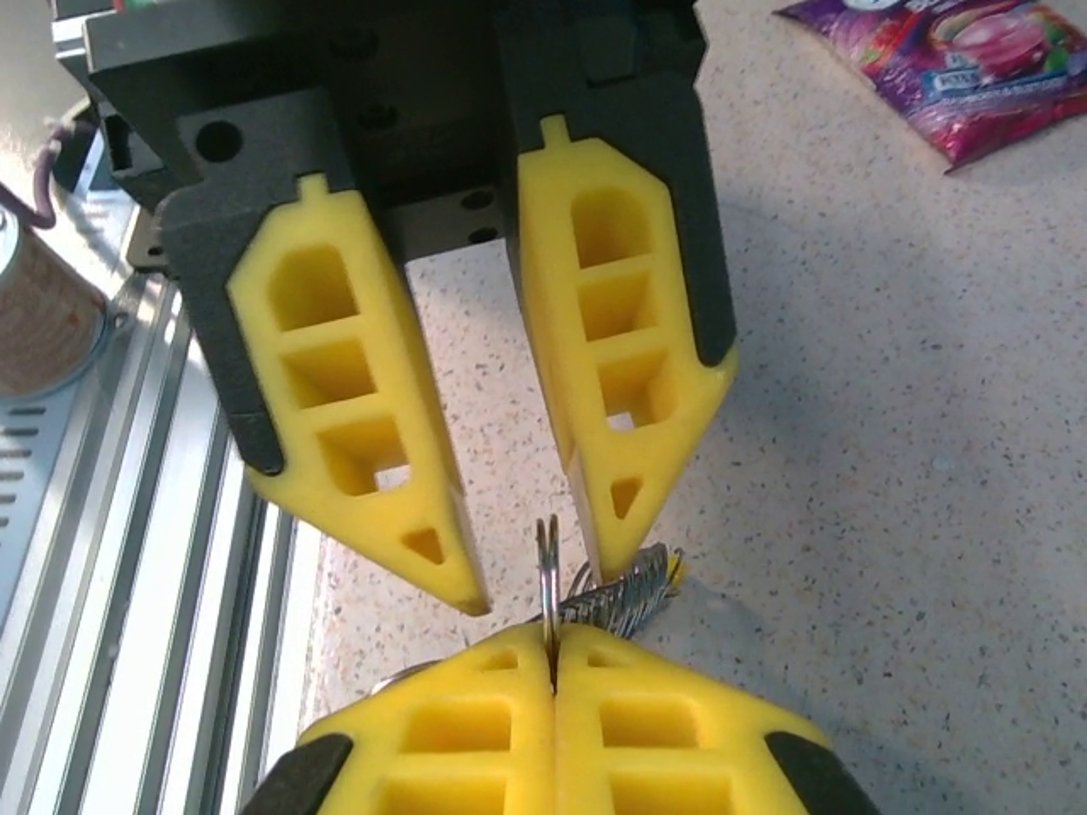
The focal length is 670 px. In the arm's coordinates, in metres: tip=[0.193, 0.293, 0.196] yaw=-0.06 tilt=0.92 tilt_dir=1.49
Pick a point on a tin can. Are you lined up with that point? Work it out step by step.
Tin can: pixel (51, 309)
Where the gripper would land if lowered straight down: (542, 715)
Error right in the image: about -0.220 m
Error up in the image: about 0.164 m
Image right, in the arm's axes = (cos(yaw), sin(yaw)) = (cos(-0.06), sin(-0.06)) = (0.998, -0.060)
Image up, in the arm's axes = (-sin(yaw), cos(yaw)) = (0.060, 0.998)
Move = error right * image right + error up * image up = -0.220 * (0.998, -0.060) + 0.164 * (0.060, 0.998) = (-0.210, 0.177) m
New position = tip + move = (0.193, 0.293) + (-0.210, 0.177) = (-0.017, 0.470) m
Length of the move = sqrt((-0.210)^2 + 0.177^2) = 0.275 m
Lined up (within 0.02 m)? 0.275 >= 0.02, so no
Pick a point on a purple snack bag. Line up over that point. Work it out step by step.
Purple snack bag: pixel (979, 72)
Where the gripper would land if lowered straight down: (542, 715)
Error right in the image: about 0.251 m
Error up in the image: about 0.333 m
Image right, in the arm's axes = (cos(yaw), sin(yaw)) = (cos(-0.06), sin(-0.06)) = (0.998, -0.060)
Image up, in the arm's axes = (-sin(yaw), cos(yaw)) = (0.060, 0.998)
Move = error right * image right + error up * image up = 0.251 * (0.998, -0.060) + 0.333 * (0.060, 0.998) = (0.270, 0.317) m
New position = tip + move = (0.193, 0.293) + (0.270, 0.317) = (0.463, 0.610) m
Length of the move = sqrt(0.270^2 + 0.317^2) = 0.416 m
Lined up already (within 0.02 m)? 0.416 >= 0.02, so no
